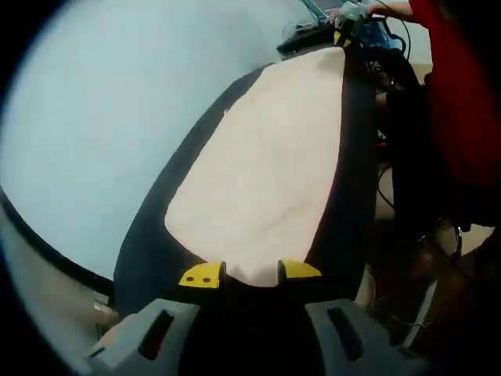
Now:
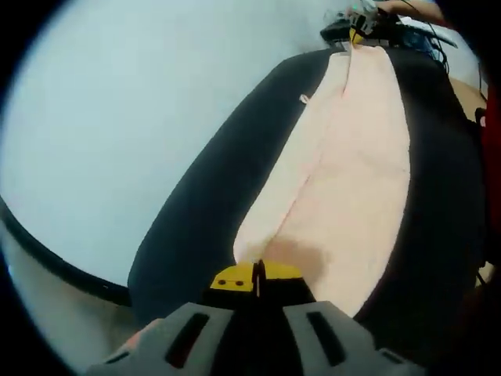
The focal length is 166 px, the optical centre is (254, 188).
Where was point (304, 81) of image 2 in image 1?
[233, 97]
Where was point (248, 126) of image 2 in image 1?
[191, 140]
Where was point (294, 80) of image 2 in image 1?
[228, 97]
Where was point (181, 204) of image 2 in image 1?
[147, 202]
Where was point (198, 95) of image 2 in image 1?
[159, 122]
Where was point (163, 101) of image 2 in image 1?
[134, 129]
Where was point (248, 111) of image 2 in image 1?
[195, 129]
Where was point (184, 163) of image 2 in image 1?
[152, 174]
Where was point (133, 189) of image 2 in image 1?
[116, 195]
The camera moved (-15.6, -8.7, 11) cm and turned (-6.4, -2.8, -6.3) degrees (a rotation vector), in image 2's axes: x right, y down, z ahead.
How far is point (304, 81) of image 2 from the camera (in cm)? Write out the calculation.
In image 1: (233, 97)
Lens distortion: too large to triangulate
Depth by eye: about 38.8 cm
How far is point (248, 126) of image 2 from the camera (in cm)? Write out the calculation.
In image 1: (191, 140)
Lens distortion: too large to triangulate
Depth by eye: about 40.8 cm
